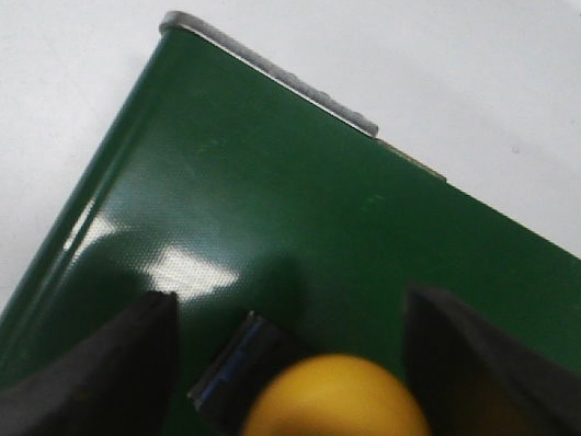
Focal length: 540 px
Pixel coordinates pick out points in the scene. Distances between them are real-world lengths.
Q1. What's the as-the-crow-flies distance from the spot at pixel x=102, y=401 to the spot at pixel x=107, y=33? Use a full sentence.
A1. The vector from the spot at pixel x=102, y=401 to the spot at pixel x=107, y=33 has a length of 19.2 centimetres.

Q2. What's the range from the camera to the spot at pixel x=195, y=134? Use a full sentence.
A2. The spot at pixel x=195, y=134 has a depth from the camera of 17.2 centimetres.

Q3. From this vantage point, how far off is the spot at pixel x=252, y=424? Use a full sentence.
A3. The spot at pixel x=252, y=424 sits 10.4 centimetres from the camera.

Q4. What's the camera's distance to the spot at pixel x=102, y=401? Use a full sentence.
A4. The range from the camera to the spot at pixel x=102, y=401 is 8.3 centimetres.

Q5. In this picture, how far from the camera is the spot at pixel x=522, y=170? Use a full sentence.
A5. Relative to the camera, the spot at pixel x=522, y=170 sits at a depth of 29.3 centimetres.

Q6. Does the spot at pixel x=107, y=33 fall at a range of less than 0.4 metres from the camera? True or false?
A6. True.

